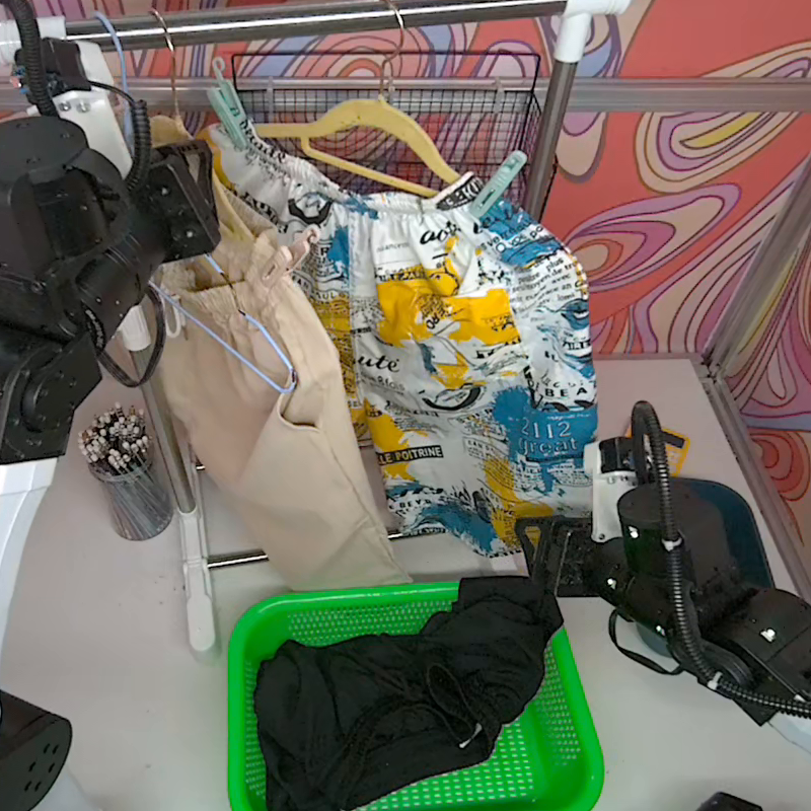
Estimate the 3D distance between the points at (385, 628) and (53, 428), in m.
0.587
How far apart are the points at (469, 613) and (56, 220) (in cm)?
62.6
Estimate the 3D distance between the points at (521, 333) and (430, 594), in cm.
33.8
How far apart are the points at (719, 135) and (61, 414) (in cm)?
95.1
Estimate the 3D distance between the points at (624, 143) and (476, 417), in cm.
47.0
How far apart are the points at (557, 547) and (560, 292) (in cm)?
22.2
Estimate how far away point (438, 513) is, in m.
0.944
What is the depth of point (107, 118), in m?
0.451
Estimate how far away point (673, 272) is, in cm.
114.3
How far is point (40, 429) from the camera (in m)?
0.383
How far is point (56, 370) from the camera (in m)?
0.380
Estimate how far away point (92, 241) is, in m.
0.397
